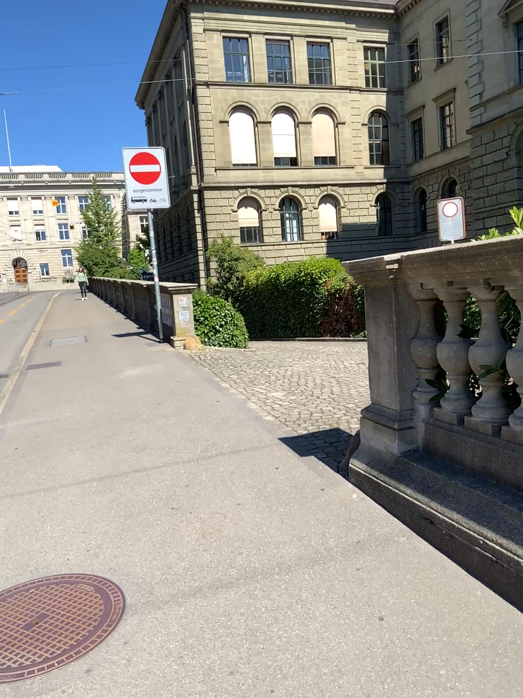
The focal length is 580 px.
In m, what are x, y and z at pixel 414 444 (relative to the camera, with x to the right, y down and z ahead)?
(0.83, 0.53, 3.16)

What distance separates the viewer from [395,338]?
3.23 meters

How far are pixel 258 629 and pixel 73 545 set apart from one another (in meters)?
1.27

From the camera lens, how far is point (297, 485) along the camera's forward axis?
355cm

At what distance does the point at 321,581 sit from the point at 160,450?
2176mm

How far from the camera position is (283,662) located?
81.0 inches

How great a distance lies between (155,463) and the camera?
13.7ft

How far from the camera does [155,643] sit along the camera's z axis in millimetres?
2201

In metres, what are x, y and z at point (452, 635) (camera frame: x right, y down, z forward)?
(0.69, 1.06, 2.12)

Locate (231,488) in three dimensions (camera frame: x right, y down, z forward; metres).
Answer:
(-0.19, 0.88, 3.62)

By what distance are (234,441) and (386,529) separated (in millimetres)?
1703

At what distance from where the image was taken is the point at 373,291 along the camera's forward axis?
3357mm

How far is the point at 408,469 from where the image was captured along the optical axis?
9.99ft

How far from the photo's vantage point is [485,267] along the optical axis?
100 inches

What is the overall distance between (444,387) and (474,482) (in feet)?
1.94

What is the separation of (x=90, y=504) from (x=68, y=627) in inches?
51.5

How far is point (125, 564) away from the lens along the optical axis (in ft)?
9.20

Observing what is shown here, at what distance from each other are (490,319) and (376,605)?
1359 mm
